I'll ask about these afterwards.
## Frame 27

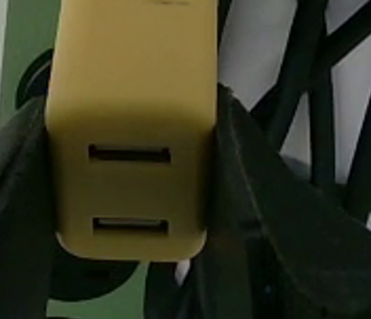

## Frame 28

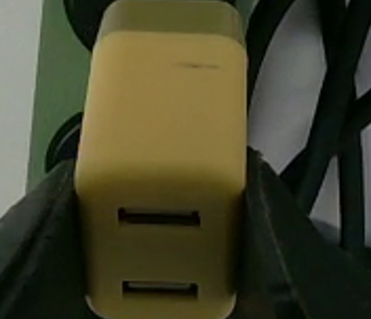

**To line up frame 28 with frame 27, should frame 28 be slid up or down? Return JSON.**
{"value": "up"}

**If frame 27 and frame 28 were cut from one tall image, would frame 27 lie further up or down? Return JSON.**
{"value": "down"}

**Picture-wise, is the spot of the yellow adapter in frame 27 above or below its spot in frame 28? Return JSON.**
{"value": "above"}

